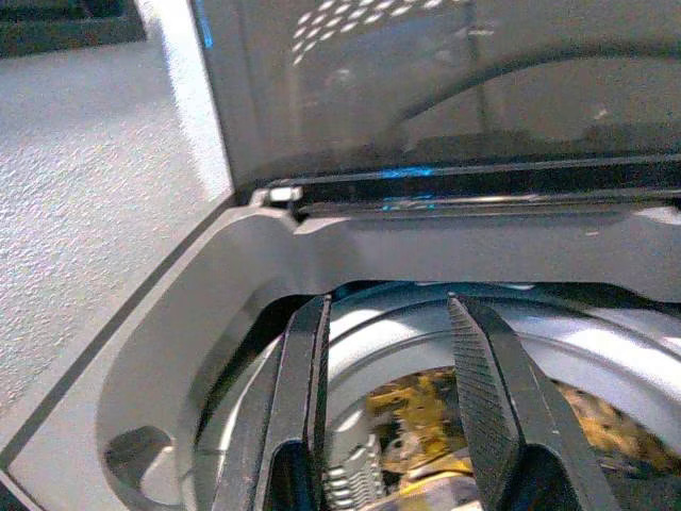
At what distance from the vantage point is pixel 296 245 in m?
0.37

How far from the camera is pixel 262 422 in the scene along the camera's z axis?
7.0 centimetres

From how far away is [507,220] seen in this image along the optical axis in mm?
326

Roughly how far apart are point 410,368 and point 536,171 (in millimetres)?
254

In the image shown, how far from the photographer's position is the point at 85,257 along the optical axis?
42.4 cm

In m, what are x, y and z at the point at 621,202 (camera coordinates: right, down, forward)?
(0.200, -0.033, 0.304)

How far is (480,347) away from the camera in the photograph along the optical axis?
8.6 cm

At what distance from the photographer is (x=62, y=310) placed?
15.83 inches

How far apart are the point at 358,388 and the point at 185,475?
0.24 m

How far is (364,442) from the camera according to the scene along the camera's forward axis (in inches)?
20.43

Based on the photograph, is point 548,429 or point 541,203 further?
point 541,203

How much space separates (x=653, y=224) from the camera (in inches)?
11.46

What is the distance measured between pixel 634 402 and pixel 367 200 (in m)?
0.30

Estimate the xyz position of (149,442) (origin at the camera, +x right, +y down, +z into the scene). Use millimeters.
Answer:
(-106, 107, 237)

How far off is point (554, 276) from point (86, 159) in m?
0.44

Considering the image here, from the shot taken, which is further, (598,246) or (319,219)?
(319,219)

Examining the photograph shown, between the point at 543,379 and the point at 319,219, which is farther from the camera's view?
the point at 319,219
